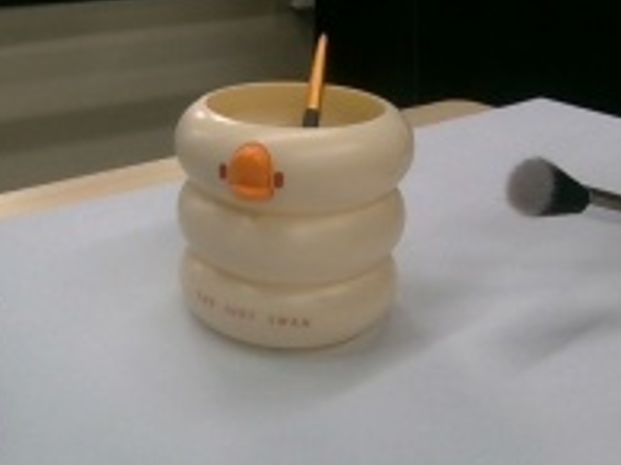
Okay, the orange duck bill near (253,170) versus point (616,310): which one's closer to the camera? The orange duck bill near (253,170).
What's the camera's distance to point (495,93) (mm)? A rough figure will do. 1458 mm.
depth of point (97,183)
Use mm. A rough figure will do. 532 mm.
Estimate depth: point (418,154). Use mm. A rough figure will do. 558 mm.
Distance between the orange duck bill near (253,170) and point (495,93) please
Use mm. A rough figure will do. 1287 mm.
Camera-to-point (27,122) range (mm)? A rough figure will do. 1495 mm.
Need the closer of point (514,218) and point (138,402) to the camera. Point (138,402).
